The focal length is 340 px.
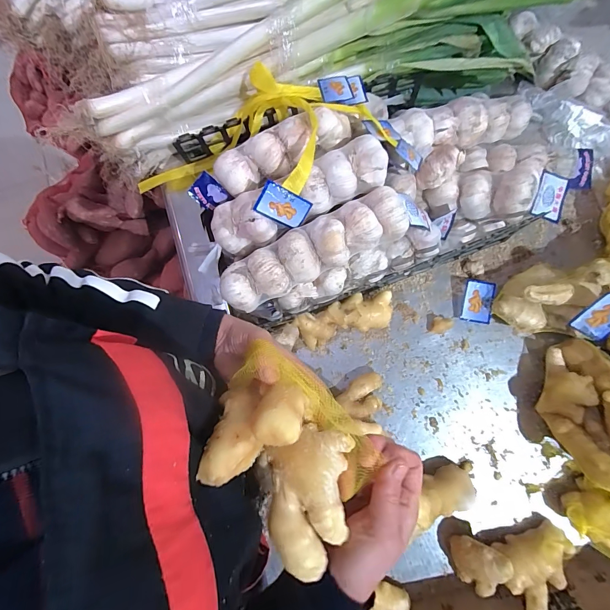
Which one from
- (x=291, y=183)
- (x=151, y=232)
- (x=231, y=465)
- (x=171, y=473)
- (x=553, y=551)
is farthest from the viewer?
(x=151, y=232)

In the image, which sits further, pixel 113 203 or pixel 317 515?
pixel 113 203

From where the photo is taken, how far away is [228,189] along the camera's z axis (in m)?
0.42

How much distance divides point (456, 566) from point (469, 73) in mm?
661

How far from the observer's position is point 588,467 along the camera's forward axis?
0.40 m

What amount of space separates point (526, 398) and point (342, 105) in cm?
46.1

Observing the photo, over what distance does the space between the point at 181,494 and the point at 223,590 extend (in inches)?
2.71

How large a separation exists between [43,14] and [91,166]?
431mm

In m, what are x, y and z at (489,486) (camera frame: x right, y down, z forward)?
(0.246, 0.242, 0.470)

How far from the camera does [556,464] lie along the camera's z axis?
46.9 cm

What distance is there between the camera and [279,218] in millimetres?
389

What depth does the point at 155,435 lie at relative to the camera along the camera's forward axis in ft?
0.70

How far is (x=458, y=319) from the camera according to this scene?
1.653 feet

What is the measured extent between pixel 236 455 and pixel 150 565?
0.09 meters

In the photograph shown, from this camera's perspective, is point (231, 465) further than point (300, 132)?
No

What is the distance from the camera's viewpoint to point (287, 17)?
0.42 meters

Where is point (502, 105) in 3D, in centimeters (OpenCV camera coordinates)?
(26.7, -27.1, 45.8)

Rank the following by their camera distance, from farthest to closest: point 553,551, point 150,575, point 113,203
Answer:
point 113,203
point 553,551
point 150,575

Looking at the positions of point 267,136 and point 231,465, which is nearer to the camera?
point 231,465

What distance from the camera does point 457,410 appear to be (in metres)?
0.49

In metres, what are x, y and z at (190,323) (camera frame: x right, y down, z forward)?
(-0.126, 0.019, 0.364)

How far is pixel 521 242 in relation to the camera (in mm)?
525

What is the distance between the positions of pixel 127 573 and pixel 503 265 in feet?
1.83
